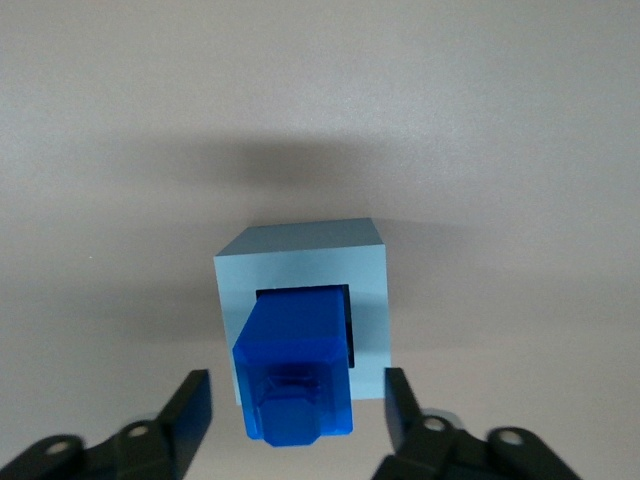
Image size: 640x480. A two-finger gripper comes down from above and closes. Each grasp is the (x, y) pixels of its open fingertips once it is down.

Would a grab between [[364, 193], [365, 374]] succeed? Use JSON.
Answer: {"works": false, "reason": "finger_hits_object"}

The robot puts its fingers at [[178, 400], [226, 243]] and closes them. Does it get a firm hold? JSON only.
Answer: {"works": false, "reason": "misses"}

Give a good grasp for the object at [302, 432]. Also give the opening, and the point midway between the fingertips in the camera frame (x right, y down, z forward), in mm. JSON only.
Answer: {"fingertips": [[209, 375], [386, 375]], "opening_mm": 78, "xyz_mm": [-12, 59, 169]}

